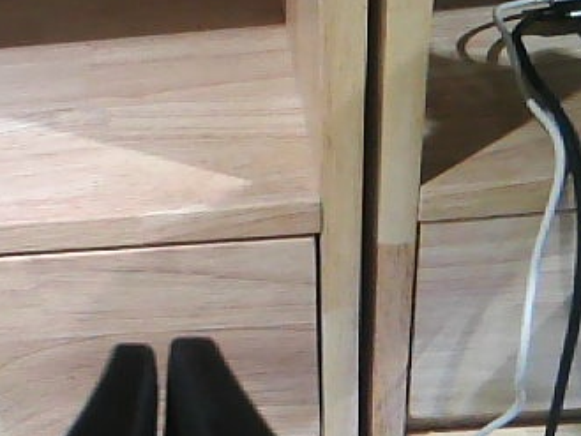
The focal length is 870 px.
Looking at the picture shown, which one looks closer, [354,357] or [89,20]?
[354,357]

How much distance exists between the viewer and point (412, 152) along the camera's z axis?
0.372 metres

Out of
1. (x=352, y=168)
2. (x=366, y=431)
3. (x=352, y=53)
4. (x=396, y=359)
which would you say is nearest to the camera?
(x=352, y=53)

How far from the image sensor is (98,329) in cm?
40.8

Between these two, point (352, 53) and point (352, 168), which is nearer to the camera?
point (352, 53)

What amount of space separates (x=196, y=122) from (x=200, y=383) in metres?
0.336

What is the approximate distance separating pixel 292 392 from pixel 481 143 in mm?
153

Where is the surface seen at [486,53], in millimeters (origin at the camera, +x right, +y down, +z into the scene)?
(102, -87, 482)

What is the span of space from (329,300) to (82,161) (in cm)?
13.2

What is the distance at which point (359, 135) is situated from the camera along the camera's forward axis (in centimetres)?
35.7

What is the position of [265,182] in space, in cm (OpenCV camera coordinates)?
(-1.1, -1.5, 38.6)

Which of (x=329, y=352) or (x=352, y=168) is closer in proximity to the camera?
(x=352, y=168)

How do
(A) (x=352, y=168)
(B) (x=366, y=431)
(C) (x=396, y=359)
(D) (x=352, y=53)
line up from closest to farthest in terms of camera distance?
(D) (x=352, y=53) → (A) (x=352, y=168) → (C) (x=396, y=359) → (B) (x=366, y=431)

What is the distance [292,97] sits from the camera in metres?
0.445

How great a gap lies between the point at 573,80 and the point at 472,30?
7.1cm

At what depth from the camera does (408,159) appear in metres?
0.374

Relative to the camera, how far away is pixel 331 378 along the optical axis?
0.440 meters

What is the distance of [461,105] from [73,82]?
0.671ft

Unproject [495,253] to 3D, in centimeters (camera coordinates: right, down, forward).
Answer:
(9.0, 1.6, 40.9)

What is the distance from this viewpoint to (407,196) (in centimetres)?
38.5

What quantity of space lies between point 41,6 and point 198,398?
512 millimetres

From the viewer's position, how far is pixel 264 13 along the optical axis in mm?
533

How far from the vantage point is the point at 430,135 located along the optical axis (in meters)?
0.419
